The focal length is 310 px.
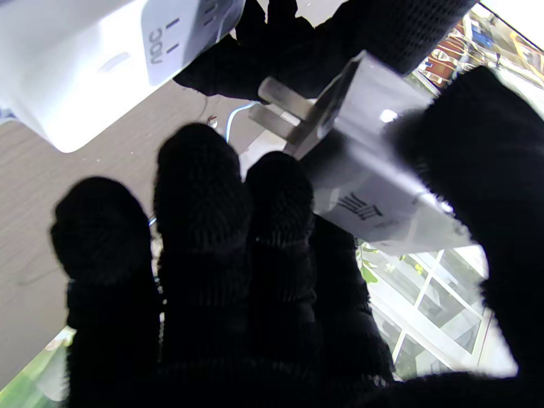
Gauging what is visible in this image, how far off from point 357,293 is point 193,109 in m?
0.217

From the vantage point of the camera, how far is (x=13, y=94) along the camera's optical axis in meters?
0.089

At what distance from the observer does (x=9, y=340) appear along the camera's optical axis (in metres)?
0.257

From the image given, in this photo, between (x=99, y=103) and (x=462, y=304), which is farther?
(x=462, y=304)

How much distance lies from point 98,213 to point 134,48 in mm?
77

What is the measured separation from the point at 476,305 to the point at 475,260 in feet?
0.356

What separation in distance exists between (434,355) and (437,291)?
13.1cm

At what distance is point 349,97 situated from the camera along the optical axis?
8.6cm

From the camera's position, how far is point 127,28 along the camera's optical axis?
0.099 meters

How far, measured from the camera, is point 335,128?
83 millimetres

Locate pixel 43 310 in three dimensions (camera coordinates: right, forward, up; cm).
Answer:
(-21.7, 27.8, -10.1)

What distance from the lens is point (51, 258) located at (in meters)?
0.225

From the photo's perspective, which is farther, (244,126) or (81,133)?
(244,126)

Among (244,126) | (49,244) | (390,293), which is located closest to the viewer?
(49,244)

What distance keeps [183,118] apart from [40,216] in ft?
0.443

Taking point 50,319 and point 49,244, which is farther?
point 50,319

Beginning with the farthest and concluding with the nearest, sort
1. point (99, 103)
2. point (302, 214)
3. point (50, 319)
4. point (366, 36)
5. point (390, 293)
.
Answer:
point (390, 293), point (50, 319), point (366, 36), point (99, 103), point (302, 214)

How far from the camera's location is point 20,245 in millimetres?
177

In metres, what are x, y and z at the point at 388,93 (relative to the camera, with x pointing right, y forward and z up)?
(0.032, 0.088, 0.031)

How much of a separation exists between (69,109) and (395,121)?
10.7 cm

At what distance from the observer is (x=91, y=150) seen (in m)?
0.177

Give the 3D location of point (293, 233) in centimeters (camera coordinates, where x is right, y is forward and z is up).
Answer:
(0.5, 8.1, -0.8)

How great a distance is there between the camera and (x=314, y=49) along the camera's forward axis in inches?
6.13
